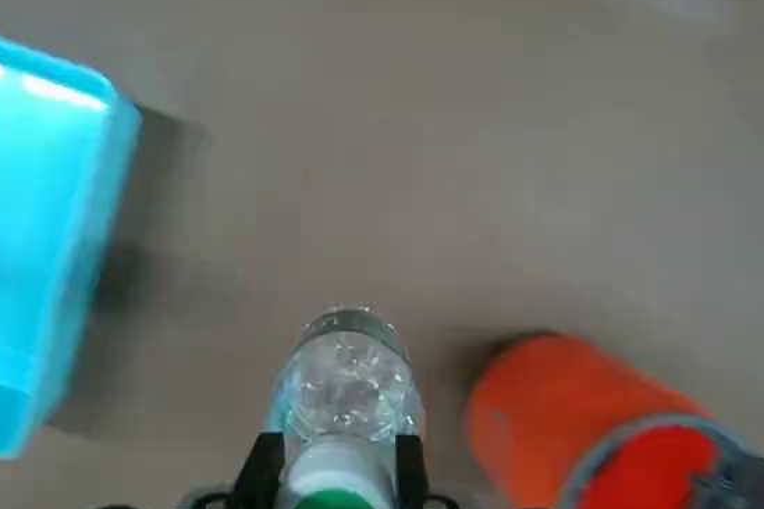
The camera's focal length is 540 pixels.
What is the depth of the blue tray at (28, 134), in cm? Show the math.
Actual size: about 33.2 cm
Edges: (30, 50), (30, 434)
Size in pixels = 434 - 50 = 384 px
Depth = focal length * actual size / size in pixels = 540 * 33.2 / 384 = 46.7 cm
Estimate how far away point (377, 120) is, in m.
0.52
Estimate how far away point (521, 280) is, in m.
0.57
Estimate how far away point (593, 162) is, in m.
0.56
